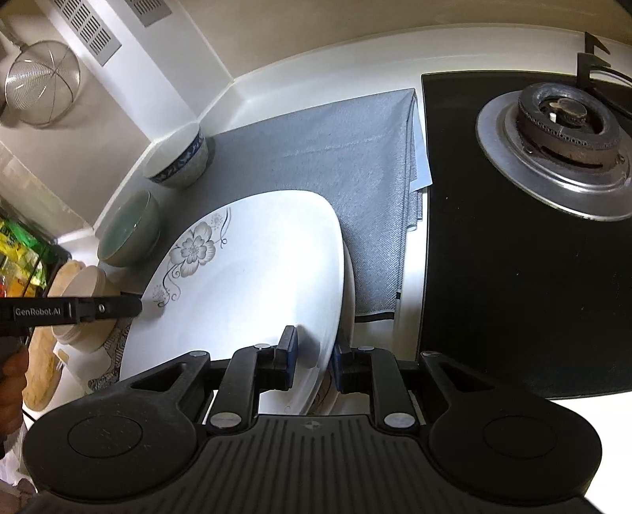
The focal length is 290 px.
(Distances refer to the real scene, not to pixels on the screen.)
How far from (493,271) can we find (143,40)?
54.5 cm

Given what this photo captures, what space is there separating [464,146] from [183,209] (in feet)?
1.171

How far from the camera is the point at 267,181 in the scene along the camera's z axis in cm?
32.7

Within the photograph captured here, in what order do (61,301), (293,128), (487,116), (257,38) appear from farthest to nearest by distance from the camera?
(257,38) > (293,128) > (487,116) > (61,301)

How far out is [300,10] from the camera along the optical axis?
354 millimetres

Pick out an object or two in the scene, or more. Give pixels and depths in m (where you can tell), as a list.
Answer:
- floral plate [245, 285]: 0.210 m
- plate beneath [348, 285]

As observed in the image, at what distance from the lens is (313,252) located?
0.182m

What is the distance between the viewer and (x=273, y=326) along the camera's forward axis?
18.0cm

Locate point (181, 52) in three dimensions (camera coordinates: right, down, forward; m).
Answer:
(-0.225, -0.368, 0.385)

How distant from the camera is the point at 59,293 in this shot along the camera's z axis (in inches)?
18.17

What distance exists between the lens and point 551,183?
0.177 m

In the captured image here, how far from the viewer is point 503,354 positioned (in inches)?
5.67

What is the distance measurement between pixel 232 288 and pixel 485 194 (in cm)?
21.0

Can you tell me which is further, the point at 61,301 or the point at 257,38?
the point at 257,38

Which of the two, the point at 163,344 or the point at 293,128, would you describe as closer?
the point at 163,344

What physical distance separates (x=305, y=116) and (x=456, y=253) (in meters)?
0.289

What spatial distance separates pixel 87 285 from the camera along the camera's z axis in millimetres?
311

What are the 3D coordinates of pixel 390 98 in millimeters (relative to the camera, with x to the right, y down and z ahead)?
(98, -204, 316)
